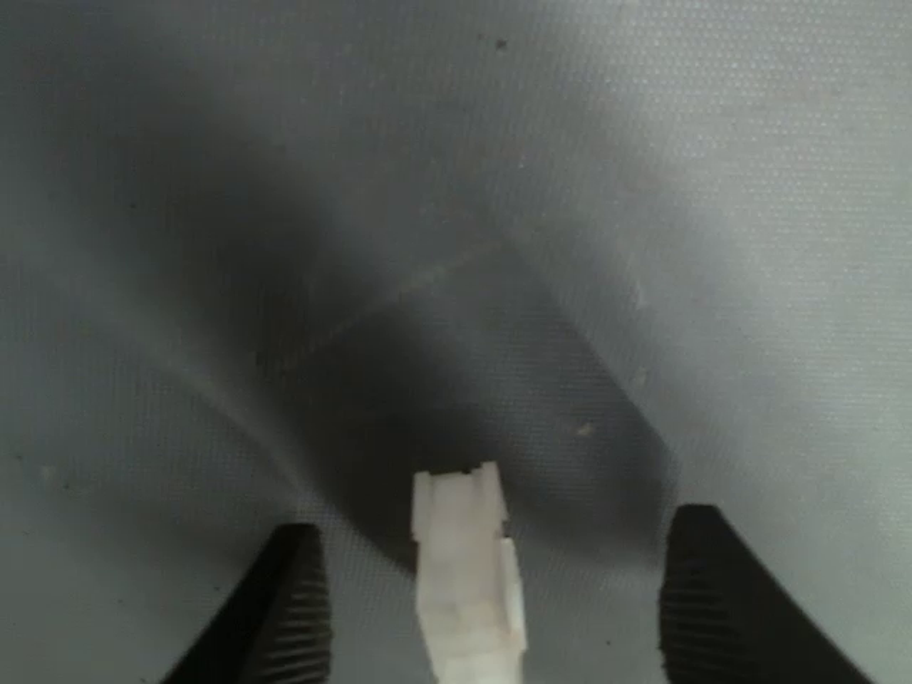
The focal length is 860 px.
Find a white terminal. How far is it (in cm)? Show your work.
Location: (468, 577)
Edge pixels: (416, 580), (519, 571)
Apparent span = sqrt((519 - 416)^2 + (580 - 571)^2) = 103 px
Actual span: about 1.3 cm
Depth = focal length * actual span / apparent span = 860 * 1.3 / 103 = 10.9 cm
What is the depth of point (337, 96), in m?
0.10
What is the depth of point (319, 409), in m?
0.12
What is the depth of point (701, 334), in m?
0.11
